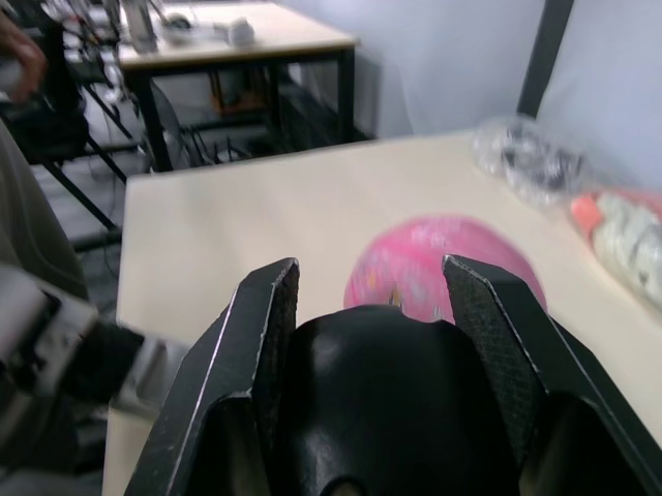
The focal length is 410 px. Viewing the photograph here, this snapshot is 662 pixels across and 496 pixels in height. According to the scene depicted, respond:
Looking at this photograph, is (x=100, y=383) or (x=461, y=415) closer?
(x=461, y=415)

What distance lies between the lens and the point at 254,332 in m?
0.07

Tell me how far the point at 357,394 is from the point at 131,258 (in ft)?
1.89

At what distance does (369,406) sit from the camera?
0.07 metres

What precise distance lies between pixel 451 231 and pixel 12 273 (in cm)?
32.6

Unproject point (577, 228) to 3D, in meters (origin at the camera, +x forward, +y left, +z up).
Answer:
(0.602, -0.369, 0.022)

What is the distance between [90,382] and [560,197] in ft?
2.18

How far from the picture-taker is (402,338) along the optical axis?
0.08 m

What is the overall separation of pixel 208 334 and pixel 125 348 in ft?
0.88

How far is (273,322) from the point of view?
7.4 cm

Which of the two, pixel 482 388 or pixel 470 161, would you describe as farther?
pixel 470 161

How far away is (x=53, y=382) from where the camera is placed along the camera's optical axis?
26.9cm

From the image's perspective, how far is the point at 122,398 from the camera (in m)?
0.28

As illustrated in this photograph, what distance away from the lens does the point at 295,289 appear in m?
0.10

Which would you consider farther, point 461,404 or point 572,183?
point 572,183

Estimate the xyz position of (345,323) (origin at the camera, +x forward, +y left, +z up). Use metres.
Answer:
(0.082, -0.003, -0.016)

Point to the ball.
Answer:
[434,265]

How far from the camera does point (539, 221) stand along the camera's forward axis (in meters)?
0.63
